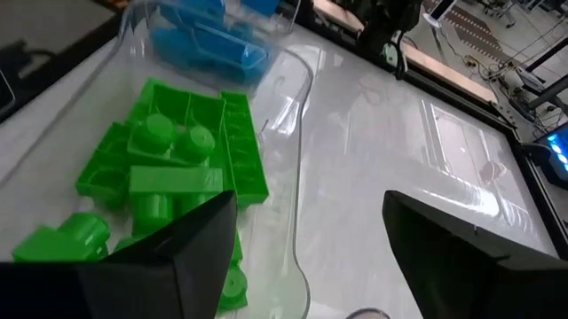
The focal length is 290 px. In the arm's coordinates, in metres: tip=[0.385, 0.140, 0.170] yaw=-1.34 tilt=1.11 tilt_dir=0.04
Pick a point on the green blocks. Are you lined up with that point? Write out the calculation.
Green blocks: at (177, 172)
Where the gripper would land if lowered vertically: (237, 296)
Offset right in the image ~ -0.058 m
Offset up in the image ~ 0.069 m
Image right, in the arm's axes = (cos(yaw), sin(yaw)) = (cos(-1.34), sin(-1.34)) = (0.229, -0.973)
Image up, in the arm's axes = (-sin(yaw), cos(yaw)) = (0.973, 0.229)
Move = offset right * image right + offset up * image up = -0.058 * (0.229, -0.973) + 0.069 * (0.973, 0.229) = (0.054, 0.072) m
Goal = tip + move = (0.385, 0.140) + (0.054, 0.072) = (0.439, 0.212) m
Distance to move = sqrt(0.054**2 + 0.072**2) = 0.090 m
Lined up (within 0.02 m)? 0.090 >= 0.02, so no
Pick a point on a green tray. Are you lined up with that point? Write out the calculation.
Green tray: at (240, 146)
Where the gripper would land if lowered vertically: (237, 296)
Offset right in the image ~ -0.013 m
Offset up in the image ~ 0.126 m
Image right, in the arm's axes = (cos(yaw), sin(yaw)) = (cos(-1.34), sin(-1.34)) = (0.229, -0.973)
Image up, in the arm's axes = (-sin(yaw), cos(yaw)) = (0.973, 0.229)
Move = offset right * image right + offset up * image up = -0.013 * (0.229, -0.973) + 0.126 * (0.973, 0.229) = (0.120, 0.042) m
Goal = tip + move = (0.385, 0.140) + (0.120, 0.042) = (0.505, 0.182) m
Distance to move = sqrt(0.120**2 + 0.042**2) = 0.127 m
Lined up (within 0.02 m)? 0.127 >= 0.02, so no
